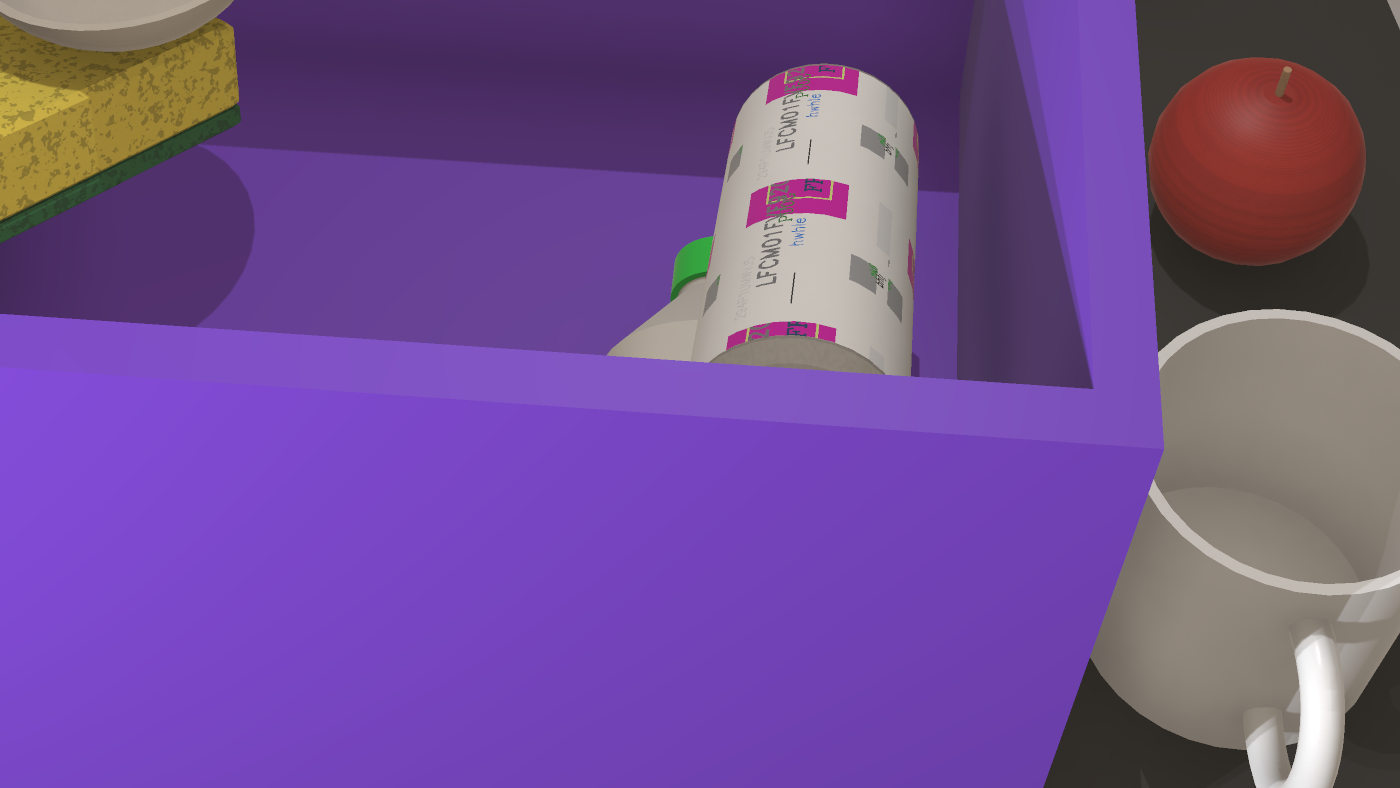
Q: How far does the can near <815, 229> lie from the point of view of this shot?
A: 46.2 cm
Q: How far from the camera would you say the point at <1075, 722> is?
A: 51.8 cm
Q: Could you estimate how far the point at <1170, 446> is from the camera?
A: 53.2 cm
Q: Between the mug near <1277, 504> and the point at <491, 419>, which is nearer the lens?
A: the point at <491, 419>
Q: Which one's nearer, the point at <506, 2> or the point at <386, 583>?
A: the point at <386, 583>
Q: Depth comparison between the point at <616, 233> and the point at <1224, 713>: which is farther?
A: the point at <616, 233>
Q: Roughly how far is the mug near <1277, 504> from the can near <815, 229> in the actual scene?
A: 18.1 cm
